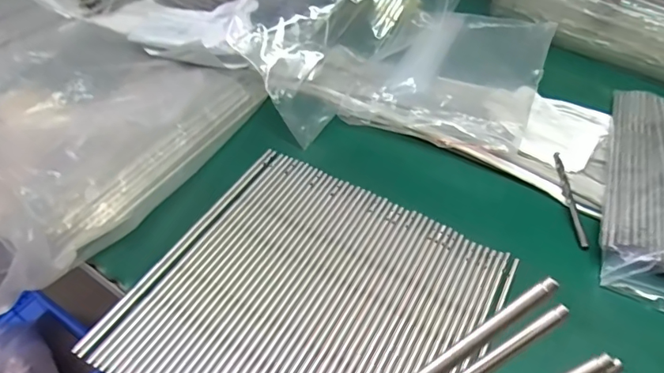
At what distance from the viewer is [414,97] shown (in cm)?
54.4

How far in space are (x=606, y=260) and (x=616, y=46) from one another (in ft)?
1.042

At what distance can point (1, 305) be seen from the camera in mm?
368

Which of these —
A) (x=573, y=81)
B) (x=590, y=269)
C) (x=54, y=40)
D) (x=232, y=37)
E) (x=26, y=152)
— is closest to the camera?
(x=590, y=269)

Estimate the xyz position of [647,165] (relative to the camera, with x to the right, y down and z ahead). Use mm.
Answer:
(303, -20, 472)

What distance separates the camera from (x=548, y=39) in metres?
0.616

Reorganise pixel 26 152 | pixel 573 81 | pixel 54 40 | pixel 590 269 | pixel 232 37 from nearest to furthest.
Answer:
pixel 590 269, pixel 26 152, pixel 232 37, pixel 54 40, pixel 573 81

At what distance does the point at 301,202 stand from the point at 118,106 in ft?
0.654

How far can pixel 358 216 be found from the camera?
46.1cm

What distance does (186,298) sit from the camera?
41.9 cm

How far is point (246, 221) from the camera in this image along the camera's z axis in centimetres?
45.7

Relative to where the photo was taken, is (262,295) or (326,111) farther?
(326,111)

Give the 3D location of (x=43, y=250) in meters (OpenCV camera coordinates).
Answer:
(-0.216, 0.048, 0.367)

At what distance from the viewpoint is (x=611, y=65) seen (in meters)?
0.625

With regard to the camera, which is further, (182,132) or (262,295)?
(182,132)

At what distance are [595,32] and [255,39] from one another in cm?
41.5

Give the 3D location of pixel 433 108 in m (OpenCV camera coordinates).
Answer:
(0.109, -0.084, 0.529)

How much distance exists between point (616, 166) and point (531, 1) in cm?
26.7

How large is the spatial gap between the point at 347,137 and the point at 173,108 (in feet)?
0.600

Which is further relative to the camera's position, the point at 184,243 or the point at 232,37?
the point at 232,37

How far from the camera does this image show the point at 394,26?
53.5cm

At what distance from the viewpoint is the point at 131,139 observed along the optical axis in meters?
0.466

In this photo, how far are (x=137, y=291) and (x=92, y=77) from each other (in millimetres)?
235
